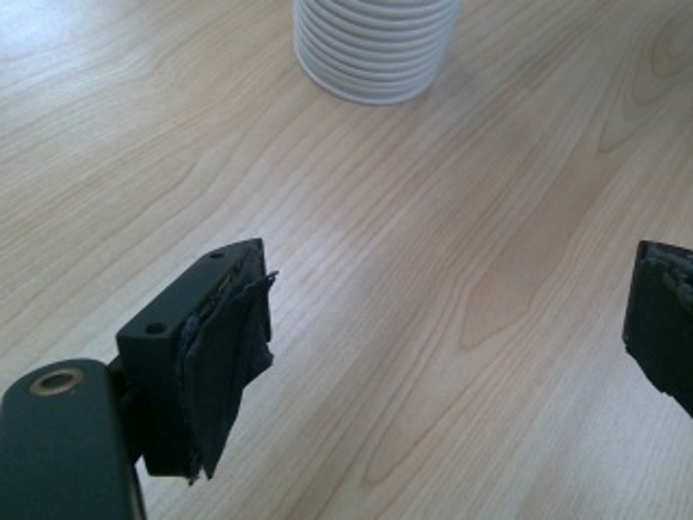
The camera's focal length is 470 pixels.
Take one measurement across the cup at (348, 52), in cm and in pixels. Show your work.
True size ≈ 6.8 cm
Opposite edges: (295, 52), (445, 52)
Size in pixels = 445 − 295 = 150 px
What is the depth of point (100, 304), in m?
0.162
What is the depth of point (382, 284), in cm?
18.4
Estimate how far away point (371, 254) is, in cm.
18.8
